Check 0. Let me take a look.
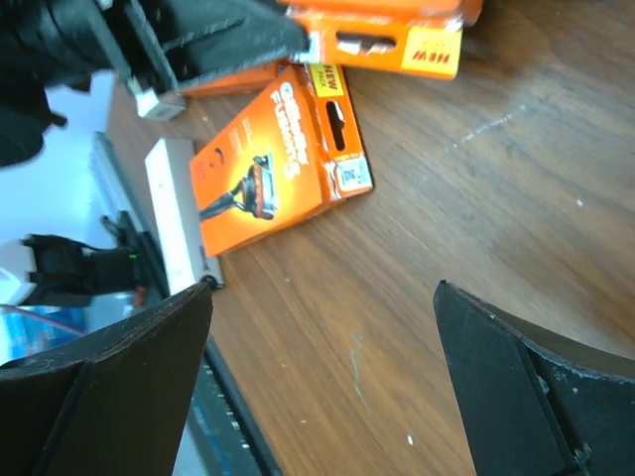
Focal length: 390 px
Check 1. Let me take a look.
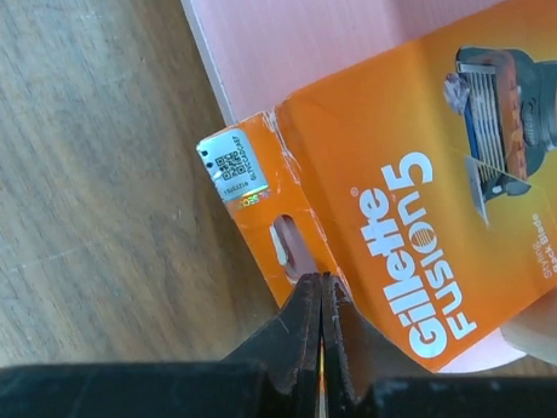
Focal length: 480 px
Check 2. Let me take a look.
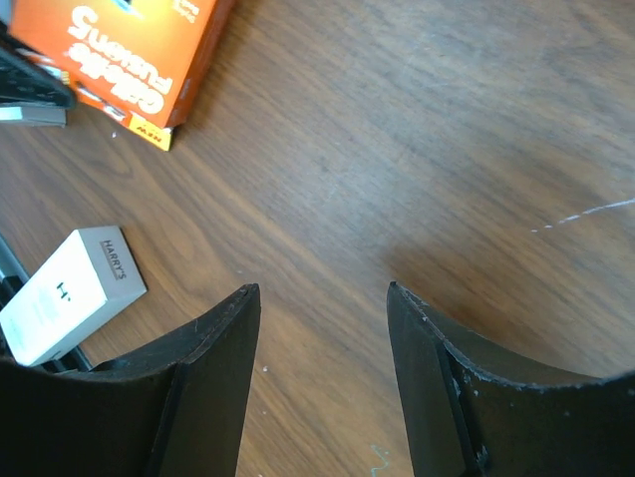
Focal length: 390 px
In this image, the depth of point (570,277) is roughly 6.1 in.
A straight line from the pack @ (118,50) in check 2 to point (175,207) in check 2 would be 3.8 in long.
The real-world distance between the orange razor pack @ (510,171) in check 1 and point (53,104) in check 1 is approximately 6.1 in.
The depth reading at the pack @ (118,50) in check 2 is 8.8 in.
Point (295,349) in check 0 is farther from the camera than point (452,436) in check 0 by 4.0 in.
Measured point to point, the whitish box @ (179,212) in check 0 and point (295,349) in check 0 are 7.3 in apart.
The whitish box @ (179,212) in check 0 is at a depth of 15.7 in.
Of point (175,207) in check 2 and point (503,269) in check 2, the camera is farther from point (175,207) in check 2.
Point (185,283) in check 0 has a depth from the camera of 15.7 in.
